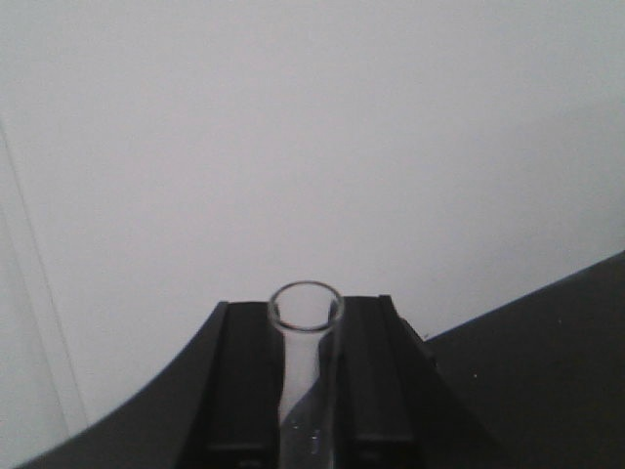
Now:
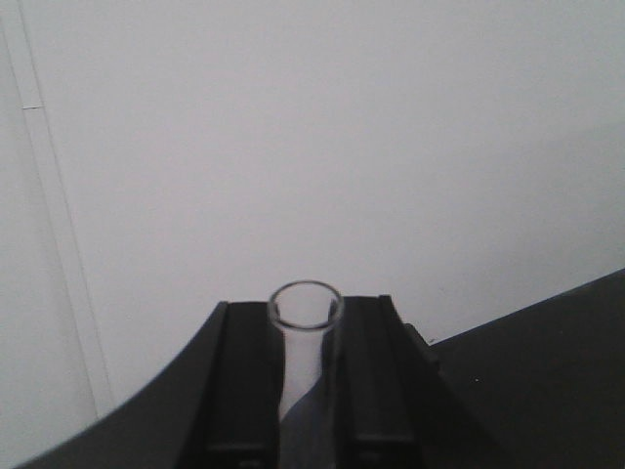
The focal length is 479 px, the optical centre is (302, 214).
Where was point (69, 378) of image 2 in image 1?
[35, 393]
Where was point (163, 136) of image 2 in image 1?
[128, 126]
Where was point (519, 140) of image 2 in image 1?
[508, 122]
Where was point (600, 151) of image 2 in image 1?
[591, 133]
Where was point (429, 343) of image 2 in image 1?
[424, 338]
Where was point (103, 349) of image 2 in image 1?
[71, 360]
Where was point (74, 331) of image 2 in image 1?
[38, 342]
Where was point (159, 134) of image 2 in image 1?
[124, 124]
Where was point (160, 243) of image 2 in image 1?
[130, 243]
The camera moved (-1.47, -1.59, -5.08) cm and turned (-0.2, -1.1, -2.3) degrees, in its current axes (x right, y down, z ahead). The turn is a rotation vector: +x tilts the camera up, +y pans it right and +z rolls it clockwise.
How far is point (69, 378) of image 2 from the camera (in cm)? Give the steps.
Same point in image 1: (35, 393)
Lens distortion: small
Without the rotation = (35, 393) rotated by (0.2, 1.1, 2.3) degrees = (40, 379)
Disparity in x = 40 − 69 = -29 px
Pixels from centre = 40 − 302 = -262 px
Depth = (focal length × move right − pixels from centre × move ahead) / disparity = (479 × (-1.47) − (-262) × (-5.08)) / (-29) = (-704.13 − 1330.96) / (-29) = -2035.09 / (-29) = 70.2 cm
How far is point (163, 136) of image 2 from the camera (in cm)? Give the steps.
Same point in image 1: (128, 126)
Lens distortion: small
Without the rotation = (128, 126) rotated by (0.2, 1.1, 2.3) degrees = (142, 118)
Disparity in x = 142 − 163 = -21 px
Pixels from centre = 142 − 302 = -160 px
Depth = (focal length × move right − pixels from centre × move ahead) / disparity = (479 × (-1.47) − (-160) × (-5.08)) / (-21) = (-704.13 − 812.8) / (-21) = -1516.93 / (-21) = 72.2 cm
